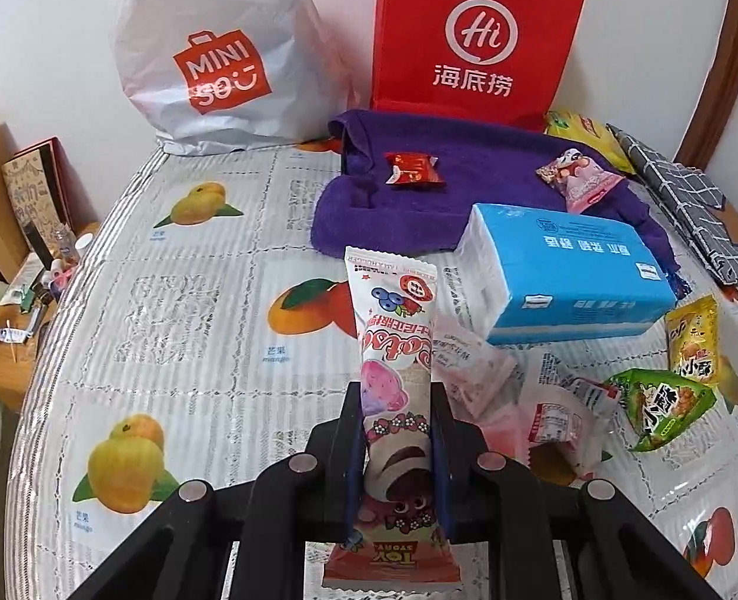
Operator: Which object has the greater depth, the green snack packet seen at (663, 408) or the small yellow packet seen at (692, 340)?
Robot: small yellow packet
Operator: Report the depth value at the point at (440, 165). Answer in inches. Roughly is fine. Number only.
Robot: 15
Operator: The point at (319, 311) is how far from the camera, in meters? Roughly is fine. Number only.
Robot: 0.24
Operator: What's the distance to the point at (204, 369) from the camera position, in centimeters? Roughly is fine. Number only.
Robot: 21
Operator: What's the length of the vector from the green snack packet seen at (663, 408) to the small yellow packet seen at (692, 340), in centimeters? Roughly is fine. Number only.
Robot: 10
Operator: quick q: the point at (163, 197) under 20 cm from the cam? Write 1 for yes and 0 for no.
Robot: 0
